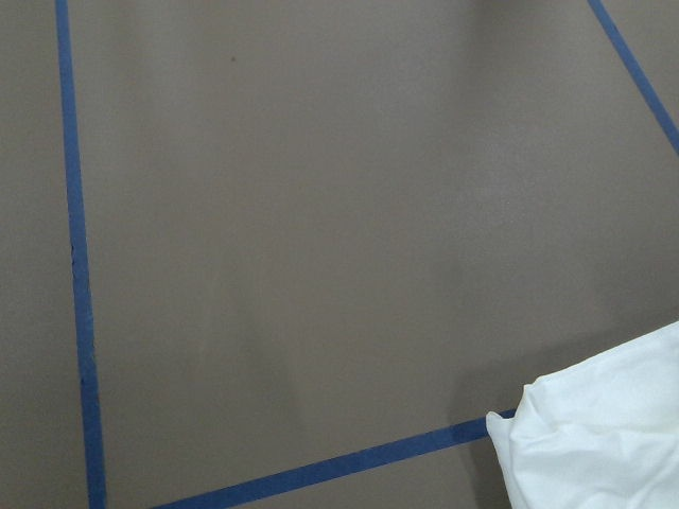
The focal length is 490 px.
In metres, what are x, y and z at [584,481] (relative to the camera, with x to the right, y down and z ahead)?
(0.126, 0.116, 0.253)

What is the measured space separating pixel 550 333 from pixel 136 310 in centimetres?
24.4

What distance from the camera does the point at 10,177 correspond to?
33.0 cm

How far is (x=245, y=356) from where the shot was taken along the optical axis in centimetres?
28.5

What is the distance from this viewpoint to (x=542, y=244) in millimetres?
305

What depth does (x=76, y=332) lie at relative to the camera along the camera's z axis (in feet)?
0.958

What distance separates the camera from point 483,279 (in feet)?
0.977

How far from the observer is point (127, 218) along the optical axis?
1.041ft

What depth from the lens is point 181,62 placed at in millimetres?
361

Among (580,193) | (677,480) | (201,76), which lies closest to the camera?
(677,480)

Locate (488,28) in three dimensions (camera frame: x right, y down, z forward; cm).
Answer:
(11.0, -17.1, 36.7)

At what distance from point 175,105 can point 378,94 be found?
143 mm

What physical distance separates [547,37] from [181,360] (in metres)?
0.339

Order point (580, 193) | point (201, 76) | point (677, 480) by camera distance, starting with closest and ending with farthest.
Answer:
point (677, 480), point (580, 193), point (201, 76)

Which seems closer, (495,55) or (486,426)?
(486,426)

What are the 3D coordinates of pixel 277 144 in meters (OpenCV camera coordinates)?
(-0.042, -0.076, 0.335)

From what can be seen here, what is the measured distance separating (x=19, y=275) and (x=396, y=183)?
24.3cm

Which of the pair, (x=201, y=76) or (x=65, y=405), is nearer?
(x=65, y=405)

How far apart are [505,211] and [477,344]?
88mm

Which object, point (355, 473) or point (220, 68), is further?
point (220, 68)

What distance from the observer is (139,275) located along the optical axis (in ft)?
0.997

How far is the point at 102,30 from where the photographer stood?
37.3 cm

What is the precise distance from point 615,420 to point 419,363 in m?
0.107
